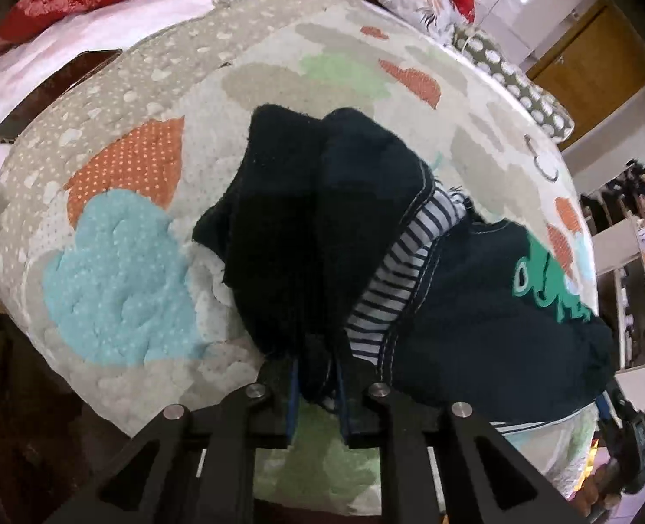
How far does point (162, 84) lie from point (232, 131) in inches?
3.45

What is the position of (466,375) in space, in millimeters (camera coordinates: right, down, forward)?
(90, 70, 137)

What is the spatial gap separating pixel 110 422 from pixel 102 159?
14.3cm

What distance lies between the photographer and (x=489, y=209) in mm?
212

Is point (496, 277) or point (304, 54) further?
point (304, 54)

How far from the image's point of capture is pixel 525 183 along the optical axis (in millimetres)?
276

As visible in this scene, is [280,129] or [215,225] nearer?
[280,129]

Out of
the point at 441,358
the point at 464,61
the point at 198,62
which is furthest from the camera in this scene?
the point at 464,61

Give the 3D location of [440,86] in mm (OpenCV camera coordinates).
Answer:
(163, -241, 283)

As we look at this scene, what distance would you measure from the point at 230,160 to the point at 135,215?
63mm

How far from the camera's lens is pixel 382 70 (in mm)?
247

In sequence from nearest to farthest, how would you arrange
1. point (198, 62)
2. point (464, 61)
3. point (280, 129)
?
1. point (280, 129)
2. point (198, 62)
3. point (464, 61)

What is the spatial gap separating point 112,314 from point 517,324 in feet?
0.835

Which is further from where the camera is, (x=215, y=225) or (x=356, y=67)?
(x=356, y=67)

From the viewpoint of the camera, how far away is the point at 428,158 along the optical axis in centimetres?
20.5

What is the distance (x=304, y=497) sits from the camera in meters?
0.102

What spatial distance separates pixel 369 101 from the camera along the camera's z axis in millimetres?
210

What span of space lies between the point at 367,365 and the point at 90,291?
129 millimetres

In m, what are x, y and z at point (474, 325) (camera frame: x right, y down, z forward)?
(0.096, 0.039, 0.146)

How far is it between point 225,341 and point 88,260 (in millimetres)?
81

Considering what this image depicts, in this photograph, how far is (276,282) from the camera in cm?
9.8

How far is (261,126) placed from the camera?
0.086 m

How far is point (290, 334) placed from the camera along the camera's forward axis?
0.101m
